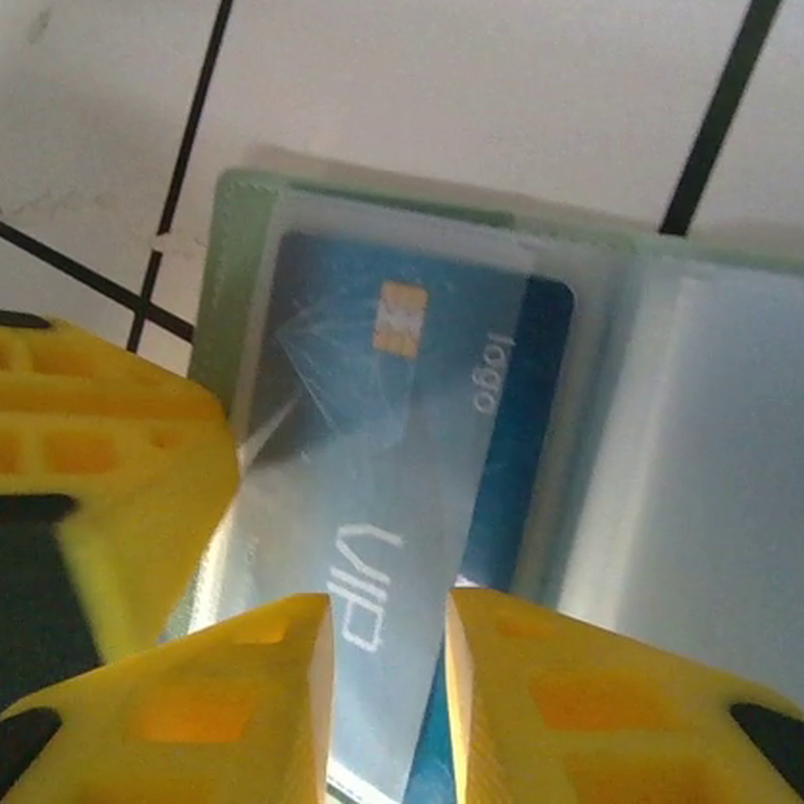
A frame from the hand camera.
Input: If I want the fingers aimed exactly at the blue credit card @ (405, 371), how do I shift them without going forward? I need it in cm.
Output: right 0.3, then up 1.6
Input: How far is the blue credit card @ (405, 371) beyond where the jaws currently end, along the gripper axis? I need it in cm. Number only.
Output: 3.8
